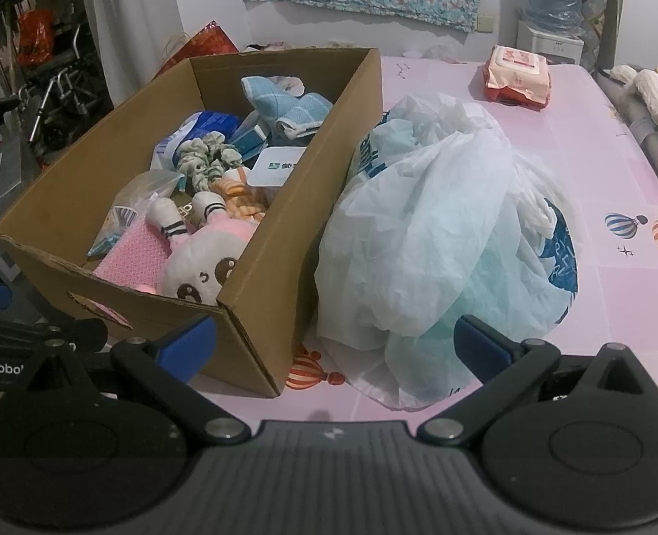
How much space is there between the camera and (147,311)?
0.20 m

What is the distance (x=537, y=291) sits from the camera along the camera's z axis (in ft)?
0.66

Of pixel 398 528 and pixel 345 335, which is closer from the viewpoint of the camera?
pixel 398 528

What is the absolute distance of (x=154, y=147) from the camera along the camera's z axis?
48.8 cm

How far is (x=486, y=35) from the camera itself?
4.380ft

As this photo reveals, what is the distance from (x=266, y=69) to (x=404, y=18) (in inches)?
51.69

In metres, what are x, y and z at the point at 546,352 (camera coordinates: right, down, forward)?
(0.055, 0.022, 0.081)

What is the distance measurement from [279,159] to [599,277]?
34.0 centimetres

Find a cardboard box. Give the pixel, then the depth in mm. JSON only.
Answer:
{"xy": [299, 186], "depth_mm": 229}

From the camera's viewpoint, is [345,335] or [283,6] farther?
[283,6]

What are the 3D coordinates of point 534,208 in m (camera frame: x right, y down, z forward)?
(0.126, -0.035, 0.201)

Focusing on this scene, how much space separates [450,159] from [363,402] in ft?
0.57

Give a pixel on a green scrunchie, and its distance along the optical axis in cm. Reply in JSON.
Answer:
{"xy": [206, 159], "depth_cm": 40.2}

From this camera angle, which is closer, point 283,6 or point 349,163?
point 349,163

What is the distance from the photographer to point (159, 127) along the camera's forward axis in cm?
48.7

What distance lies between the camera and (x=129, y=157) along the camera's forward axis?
1.469 feet

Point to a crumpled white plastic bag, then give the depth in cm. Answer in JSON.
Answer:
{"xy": [443, 236], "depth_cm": 18.9}

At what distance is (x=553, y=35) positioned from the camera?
1075 mm

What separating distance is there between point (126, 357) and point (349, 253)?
15.3cm

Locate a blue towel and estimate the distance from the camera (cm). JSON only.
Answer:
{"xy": [286, 104], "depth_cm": 39.6}

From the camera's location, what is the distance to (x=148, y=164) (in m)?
0.48
